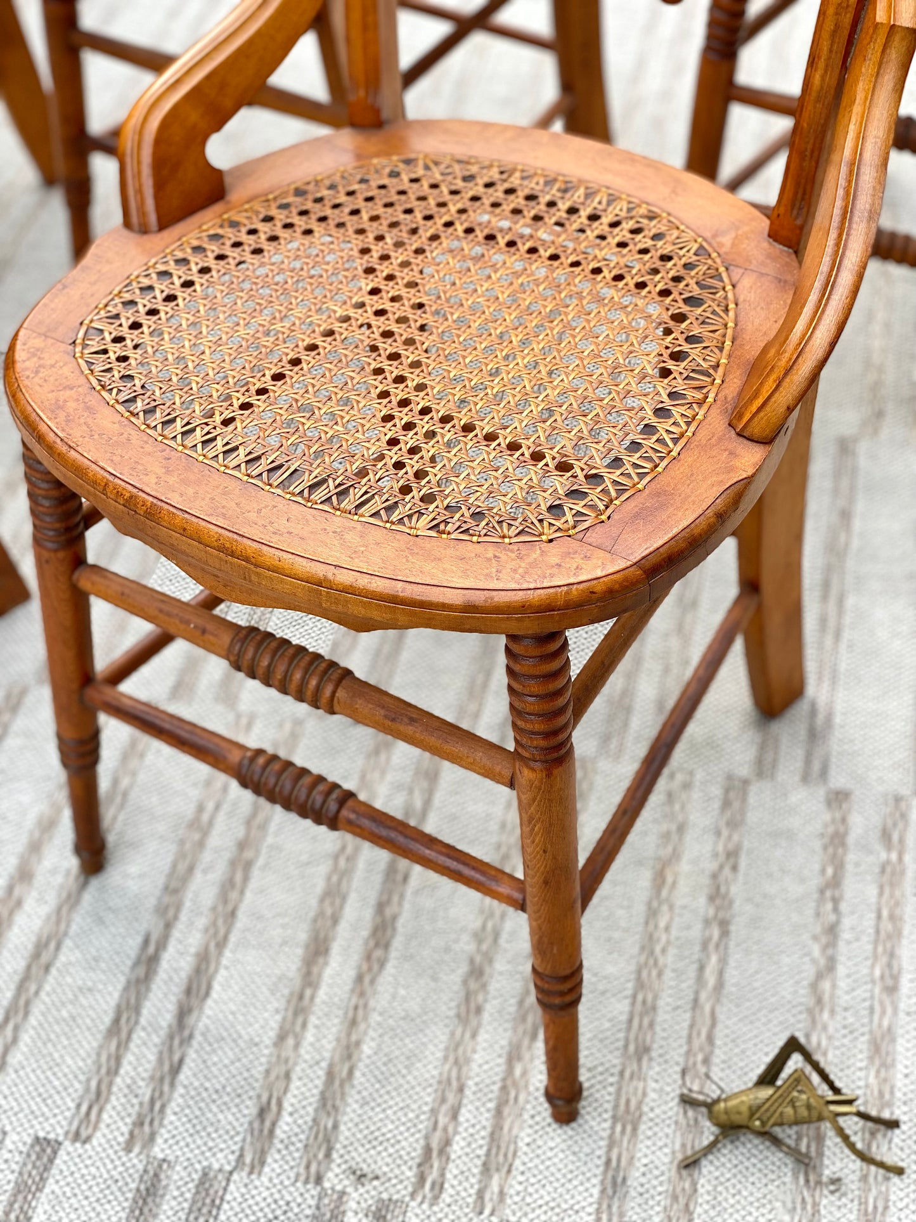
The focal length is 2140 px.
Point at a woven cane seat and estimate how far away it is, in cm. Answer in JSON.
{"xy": [416, 379], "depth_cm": 132.8}
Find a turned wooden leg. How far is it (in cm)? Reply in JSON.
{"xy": [549, 848], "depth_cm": 130.6}
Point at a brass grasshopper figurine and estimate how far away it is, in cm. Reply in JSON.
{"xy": [785, 1108], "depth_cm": 142.8}
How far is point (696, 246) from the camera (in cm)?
141.1
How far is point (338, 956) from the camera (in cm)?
158.5
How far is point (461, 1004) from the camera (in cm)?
155.5
